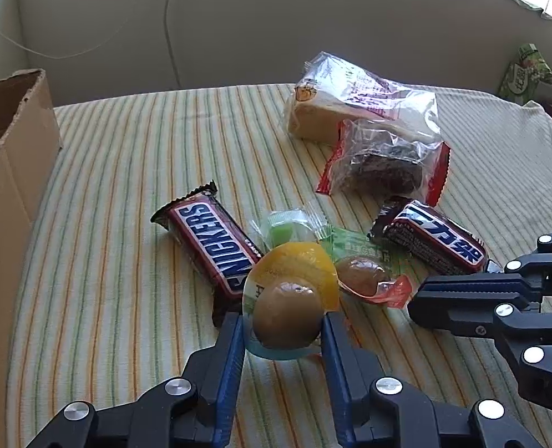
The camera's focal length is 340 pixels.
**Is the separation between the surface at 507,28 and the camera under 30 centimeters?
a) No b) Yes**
a

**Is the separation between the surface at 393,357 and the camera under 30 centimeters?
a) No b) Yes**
b

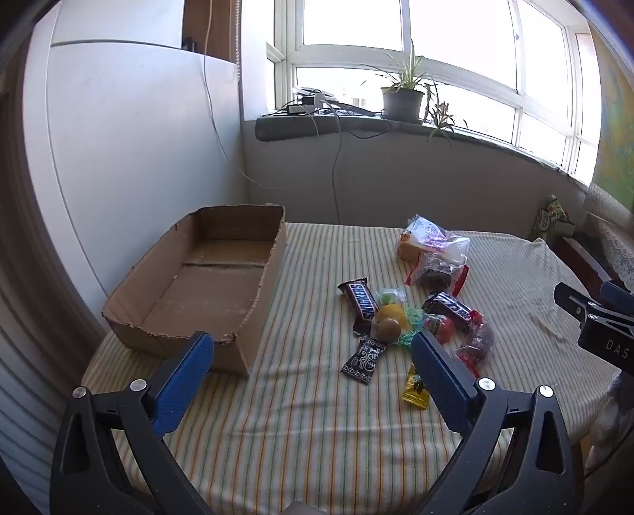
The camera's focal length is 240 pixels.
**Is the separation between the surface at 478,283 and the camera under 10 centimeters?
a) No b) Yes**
a

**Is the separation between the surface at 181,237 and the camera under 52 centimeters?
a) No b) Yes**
b

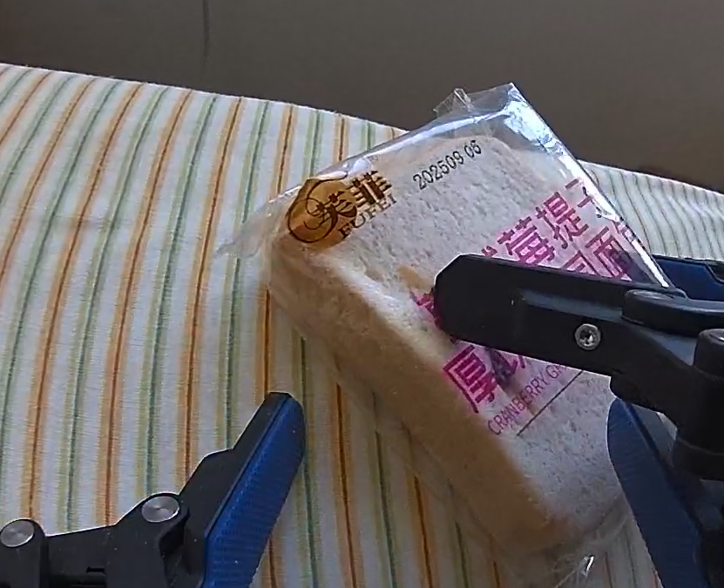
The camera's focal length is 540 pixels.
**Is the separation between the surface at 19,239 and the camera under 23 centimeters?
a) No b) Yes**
b

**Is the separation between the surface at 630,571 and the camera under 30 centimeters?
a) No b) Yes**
b

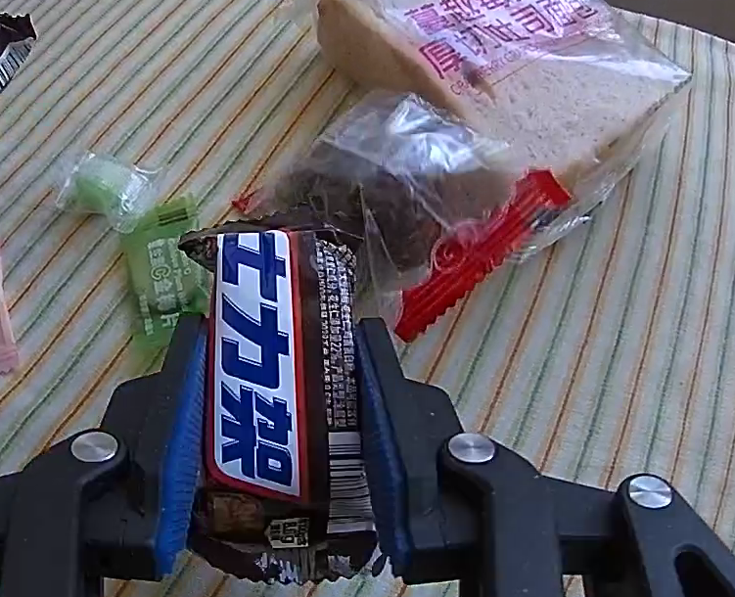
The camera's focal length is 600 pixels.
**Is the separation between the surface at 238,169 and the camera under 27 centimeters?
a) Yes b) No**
a

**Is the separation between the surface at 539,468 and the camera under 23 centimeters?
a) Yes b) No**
a

